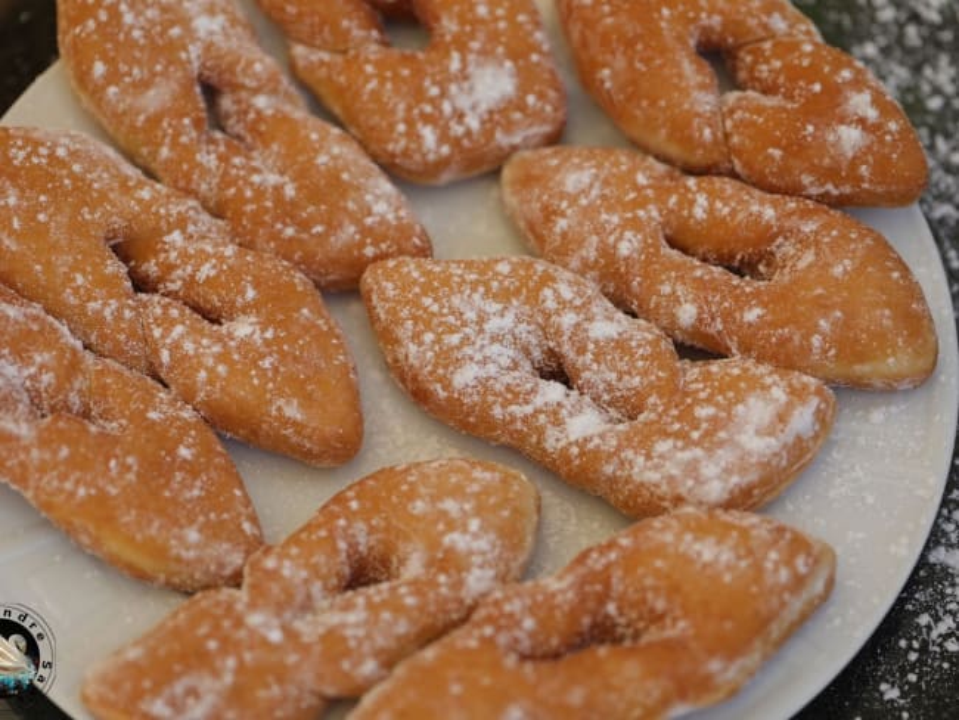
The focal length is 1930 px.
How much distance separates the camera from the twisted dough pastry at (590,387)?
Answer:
407mm
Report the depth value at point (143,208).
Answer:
419mm
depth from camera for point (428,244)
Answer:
431mm
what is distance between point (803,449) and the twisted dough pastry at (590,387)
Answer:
46mm
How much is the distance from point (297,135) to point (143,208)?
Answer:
39mm
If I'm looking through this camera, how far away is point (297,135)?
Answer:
432mm
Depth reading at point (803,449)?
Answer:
399mm
